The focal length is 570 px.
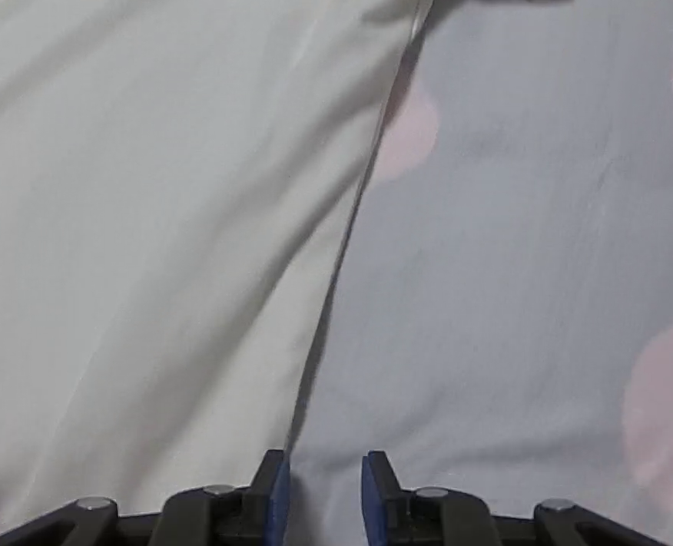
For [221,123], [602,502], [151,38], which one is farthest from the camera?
[151,38]

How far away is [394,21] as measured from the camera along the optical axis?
0.251 meters

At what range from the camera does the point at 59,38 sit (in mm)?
268

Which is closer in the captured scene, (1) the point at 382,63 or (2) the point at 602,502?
(2) the point at 602,502

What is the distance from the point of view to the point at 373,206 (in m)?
0.210

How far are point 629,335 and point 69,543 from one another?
0.180 metres

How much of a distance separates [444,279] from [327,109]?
0.086m

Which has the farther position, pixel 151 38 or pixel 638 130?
pixel 151 38

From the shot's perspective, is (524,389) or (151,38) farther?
(151,38)

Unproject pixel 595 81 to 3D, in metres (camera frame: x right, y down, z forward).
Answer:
(0.115, -0.087, 0.229)

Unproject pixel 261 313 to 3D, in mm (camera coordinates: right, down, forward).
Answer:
(-26, 14, 196)

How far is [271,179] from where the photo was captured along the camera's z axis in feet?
0.706

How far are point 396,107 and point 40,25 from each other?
0.211 meters

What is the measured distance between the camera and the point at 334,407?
0.592 feet

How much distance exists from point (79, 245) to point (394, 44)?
0.159m

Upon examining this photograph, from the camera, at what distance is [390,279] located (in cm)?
19.7

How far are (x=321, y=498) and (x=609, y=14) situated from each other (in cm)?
26.3

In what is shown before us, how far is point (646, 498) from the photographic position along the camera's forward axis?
157mm

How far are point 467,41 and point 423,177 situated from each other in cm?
8.0

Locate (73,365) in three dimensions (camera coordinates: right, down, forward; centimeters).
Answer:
(-9.4, 3.1, 18.9)

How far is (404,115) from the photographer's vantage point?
22.7cm

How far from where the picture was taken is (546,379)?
17.8 cm

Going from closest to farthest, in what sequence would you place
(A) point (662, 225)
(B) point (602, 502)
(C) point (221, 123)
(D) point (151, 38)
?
(B) point (602, 502) < (A) point (662, 225) < (C) point (221, 123) < (D) point (151, 38)
